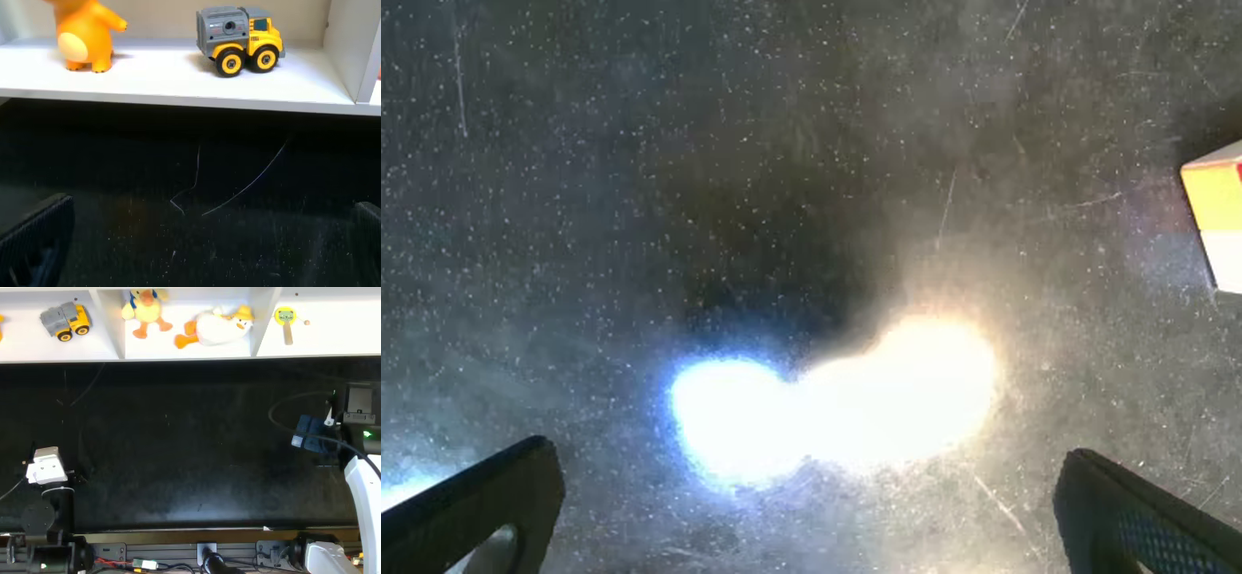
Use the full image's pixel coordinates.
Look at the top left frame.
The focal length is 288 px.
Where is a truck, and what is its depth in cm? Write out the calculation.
Pixel: (239, 40)
Edge pixels: (235, 7), (243, 68)
Span in the image = sqrt((243 - 235)^2 + (68 - 7)^2) = 62 px
True span ≈ 6.7 cm
Distance from the camera = focal length * true span / span in the image = 288 * 6.7 / 62 = 31.1 cm
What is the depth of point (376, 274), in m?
0.084
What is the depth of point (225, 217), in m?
0.282
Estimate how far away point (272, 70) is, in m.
0.346
